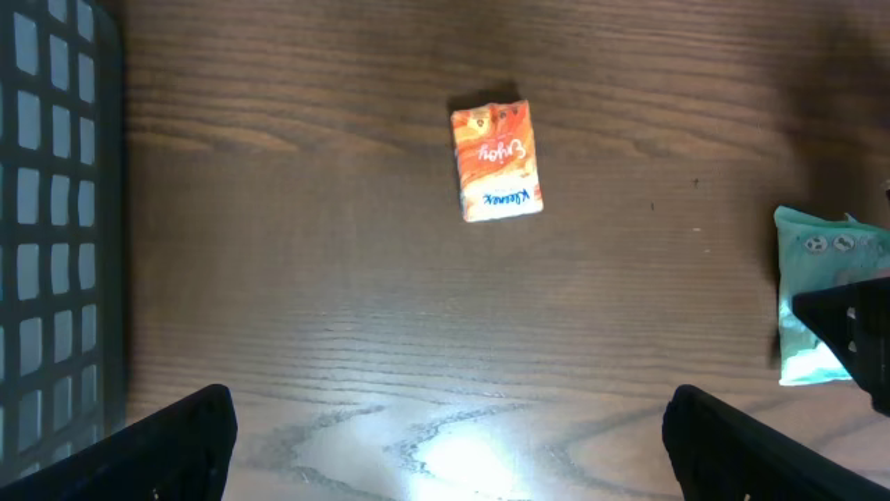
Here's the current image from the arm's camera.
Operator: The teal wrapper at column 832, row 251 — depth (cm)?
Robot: 31.1 centimetres
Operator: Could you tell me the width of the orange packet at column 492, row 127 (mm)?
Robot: 50 millimetres
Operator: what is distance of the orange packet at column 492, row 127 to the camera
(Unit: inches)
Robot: 11.6 inches
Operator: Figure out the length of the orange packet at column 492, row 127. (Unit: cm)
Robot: 7.5 centimetres
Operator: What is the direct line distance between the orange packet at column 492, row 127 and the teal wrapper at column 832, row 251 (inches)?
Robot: 9.9 inches
